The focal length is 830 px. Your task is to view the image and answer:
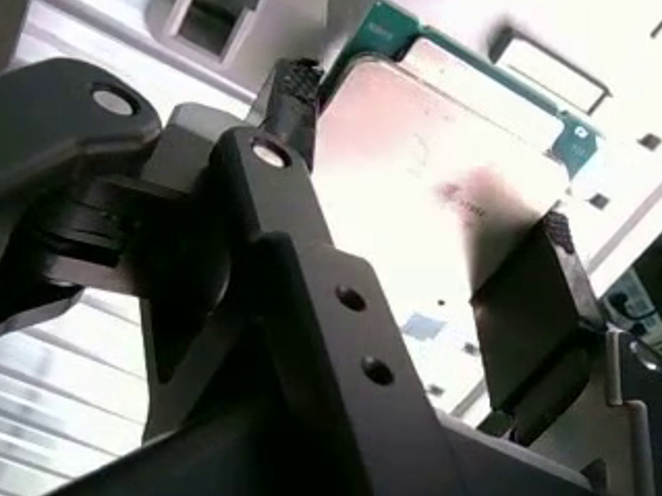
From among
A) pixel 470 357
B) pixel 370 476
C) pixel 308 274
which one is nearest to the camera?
pixel 370 476

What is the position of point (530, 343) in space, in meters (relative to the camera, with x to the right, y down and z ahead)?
(0.035, 0.017, 0.141)

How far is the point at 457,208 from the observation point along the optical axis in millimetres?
151

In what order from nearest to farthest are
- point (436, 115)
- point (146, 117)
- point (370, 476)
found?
point (370, 476)
point (146, 117)
point (436, 115)

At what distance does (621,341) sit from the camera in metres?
0.126

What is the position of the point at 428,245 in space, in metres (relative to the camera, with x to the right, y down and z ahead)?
(0.018, 0.000, 0.154)

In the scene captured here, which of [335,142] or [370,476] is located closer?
[370,476]

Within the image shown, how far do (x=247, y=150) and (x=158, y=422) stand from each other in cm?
3.8

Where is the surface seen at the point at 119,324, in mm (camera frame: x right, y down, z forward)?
(-125, 46, 490)

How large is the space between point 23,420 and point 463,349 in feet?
0.955

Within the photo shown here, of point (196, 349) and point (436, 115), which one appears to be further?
point (436, 115)

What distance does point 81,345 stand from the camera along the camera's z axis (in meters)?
0.499

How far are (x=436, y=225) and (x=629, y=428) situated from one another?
0.196 feet

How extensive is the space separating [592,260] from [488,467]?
1.279 feet

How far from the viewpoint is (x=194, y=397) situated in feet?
0.333

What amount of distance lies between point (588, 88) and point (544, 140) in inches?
10.03

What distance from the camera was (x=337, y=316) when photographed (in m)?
0.087

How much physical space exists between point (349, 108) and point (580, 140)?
43 millimetres

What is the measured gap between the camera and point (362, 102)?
142 millimetres

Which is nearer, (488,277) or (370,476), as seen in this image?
(370,476)

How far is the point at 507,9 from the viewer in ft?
1.234

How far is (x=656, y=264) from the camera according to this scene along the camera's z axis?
4.623ft

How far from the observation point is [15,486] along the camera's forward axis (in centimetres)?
58.2
